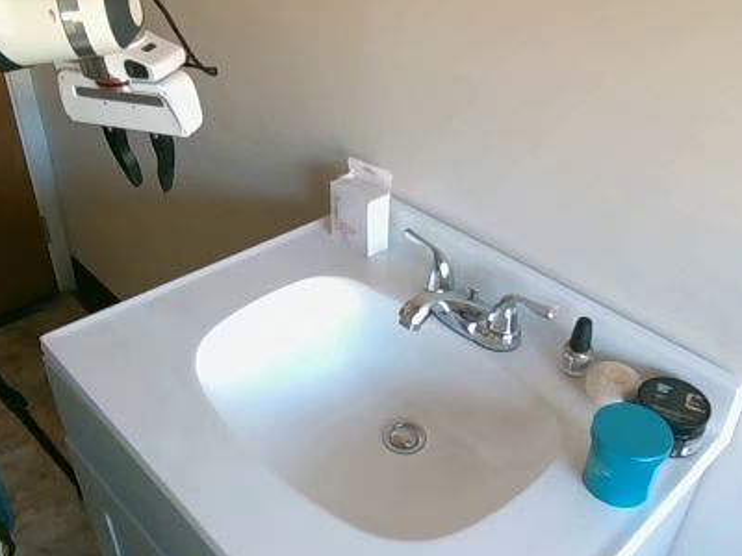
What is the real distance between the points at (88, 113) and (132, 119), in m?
0.074
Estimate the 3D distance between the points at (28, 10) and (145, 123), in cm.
21.5
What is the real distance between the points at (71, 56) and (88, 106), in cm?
18.2
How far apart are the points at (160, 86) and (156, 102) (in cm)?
3.7
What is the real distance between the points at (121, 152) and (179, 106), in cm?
15.4
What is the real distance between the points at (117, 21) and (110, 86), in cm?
15.4
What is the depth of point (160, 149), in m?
0.956
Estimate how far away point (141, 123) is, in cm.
93.0
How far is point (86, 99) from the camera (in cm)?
94.4
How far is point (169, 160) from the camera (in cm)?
98.4
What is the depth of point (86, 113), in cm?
96.0
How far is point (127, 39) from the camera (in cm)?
78.0
